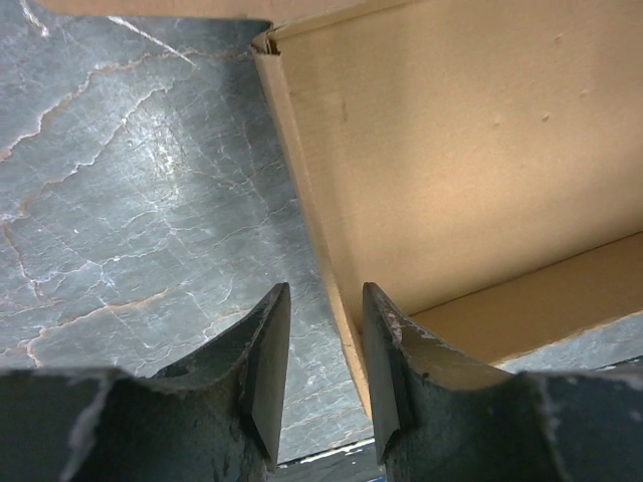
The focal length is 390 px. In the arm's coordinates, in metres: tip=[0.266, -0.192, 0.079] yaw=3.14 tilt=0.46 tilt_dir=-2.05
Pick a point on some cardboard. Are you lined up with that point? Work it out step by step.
Cardboard: pixel (460, 136)
Spot straight below the gripper: (294, 220)
Offset right in the image ≈ 0.089 m
Offset up in the image ≈ 0.040 m
Image right, in the arm's axes = (cos(yaw), sin(yaw)) = (cos(3.14), sin(3.14)) = (-1.000, 0.002)
Image up, in the arm's axes = (-sin(yaw), cos(yaw)) = (-0.002, -1.000)
Move = offset right × image right + offset up × image up = 0.089 × (-1.000, 0.002) + 0.040 × (-0.002, -1.000) = (-0.089, -0.040) m
New position = tip + move = (0.266, -0.192) + (-0.089, -0.040) = (0.177, -0.232) m
Distance to move = √((-0.089)² + (-0.040)²) = 0.098 m
Lined up (within 0.02 m)? 0.098 ≥ 0.02, so no
